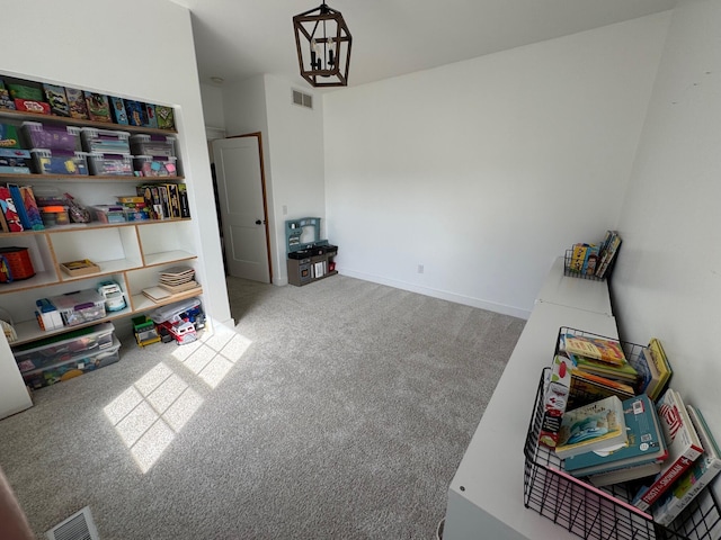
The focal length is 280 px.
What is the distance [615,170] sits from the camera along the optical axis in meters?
2.49

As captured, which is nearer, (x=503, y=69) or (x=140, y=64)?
(x=140, y=64)

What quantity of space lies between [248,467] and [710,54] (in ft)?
9.70

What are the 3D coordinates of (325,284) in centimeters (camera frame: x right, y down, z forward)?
(-53, 21, 427)

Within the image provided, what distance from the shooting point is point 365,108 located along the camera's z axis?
3826mm

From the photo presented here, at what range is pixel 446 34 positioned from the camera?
2.50 metres

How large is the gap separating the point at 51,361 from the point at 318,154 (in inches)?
145

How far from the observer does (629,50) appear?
7.45ft

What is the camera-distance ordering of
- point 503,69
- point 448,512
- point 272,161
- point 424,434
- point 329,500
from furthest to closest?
point 272,161 → point 503,69 → point 424,434 → point 329,500 → point 448,512

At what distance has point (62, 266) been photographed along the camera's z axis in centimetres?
223

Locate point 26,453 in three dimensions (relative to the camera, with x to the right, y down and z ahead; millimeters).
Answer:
(-1861, 1026, 1580)

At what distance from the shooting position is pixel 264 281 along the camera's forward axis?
4.32m

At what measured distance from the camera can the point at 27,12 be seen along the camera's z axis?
1.61 meters

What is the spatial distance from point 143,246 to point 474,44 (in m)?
3.67

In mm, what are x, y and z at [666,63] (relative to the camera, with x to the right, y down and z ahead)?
(2108, -1424, 1954)

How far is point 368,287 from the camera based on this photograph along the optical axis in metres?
4.14

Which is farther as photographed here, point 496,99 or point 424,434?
point 496,99

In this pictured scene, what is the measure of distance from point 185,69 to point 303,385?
8.66ft

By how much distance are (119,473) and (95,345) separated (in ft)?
4.08

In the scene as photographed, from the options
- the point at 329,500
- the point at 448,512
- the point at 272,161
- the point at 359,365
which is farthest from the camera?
the point at 272,161

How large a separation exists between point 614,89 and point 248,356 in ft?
12.7

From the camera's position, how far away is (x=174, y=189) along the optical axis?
2.45 meters

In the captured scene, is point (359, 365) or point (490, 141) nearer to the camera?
point (359, 365)
